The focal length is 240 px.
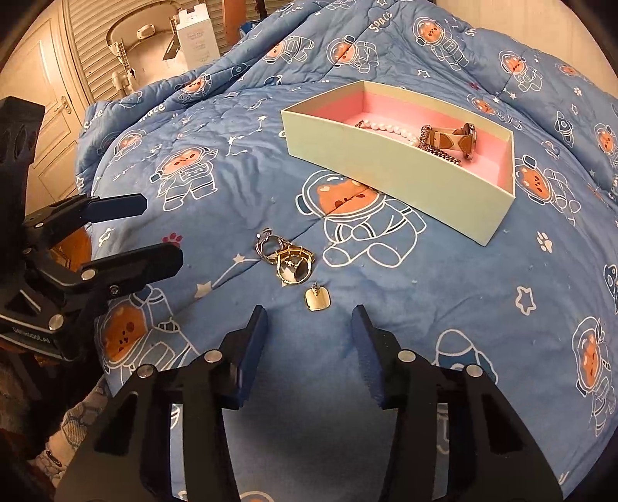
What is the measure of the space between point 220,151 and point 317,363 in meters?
0.240

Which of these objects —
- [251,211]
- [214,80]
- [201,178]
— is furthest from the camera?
[214,80]

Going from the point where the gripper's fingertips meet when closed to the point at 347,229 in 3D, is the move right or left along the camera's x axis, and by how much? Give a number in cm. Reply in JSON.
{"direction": "right", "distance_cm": 2.5}

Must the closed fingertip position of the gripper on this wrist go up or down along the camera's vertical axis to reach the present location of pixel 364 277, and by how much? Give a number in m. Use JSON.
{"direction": "up", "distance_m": 0.020}

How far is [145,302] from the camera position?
126 mm

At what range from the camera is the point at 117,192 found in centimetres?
22.4

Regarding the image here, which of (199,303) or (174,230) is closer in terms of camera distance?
(199,303)

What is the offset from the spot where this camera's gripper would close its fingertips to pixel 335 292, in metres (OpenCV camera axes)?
(0.014, -0.013, -0.001)

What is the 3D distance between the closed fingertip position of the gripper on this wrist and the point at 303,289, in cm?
1.5

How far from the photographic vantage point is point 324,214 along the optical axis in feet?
0.550

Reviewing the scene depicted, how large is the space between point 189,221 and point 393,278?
153 millimetres

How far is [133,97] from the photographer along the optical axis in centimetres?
32.4

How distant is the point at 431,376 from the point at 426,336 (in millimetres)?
47

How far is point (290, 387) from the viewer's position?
0.315 feet

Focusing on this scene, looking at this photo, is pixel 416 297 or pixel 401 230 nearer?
pixel 416 297

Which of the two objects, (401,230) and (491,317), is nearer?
(491,317)

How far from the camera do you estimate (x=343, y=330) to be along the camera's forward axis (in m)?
0.114

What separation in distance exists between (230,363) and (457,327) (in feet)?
0.366

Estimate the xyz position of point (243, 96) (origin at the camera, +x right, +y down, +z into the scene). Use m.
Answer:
(-0.124, -0.291, 0.374)

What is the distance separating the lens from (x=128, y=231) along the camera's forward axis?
17.4 centimetres

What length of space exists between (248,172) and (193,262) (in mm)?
101

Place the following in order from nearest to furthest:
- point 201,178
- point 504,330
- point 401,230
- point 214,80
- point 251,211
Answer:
point 504,330 < point 401,230 < point 251,211 < point 201,178 < point 214,80

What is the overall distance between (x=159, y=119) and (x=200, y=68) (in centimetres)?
17.5

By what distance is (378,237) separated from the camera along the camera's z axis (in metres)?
0.149

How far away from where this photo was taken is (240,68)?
398 mm

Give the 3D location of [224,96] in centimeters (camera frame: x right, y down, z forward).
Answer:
(-17.7, -32.5, 40.7)

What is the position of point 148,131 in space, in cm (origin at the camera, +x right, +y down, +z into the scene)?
(-31.2, -23.0, 34.3)
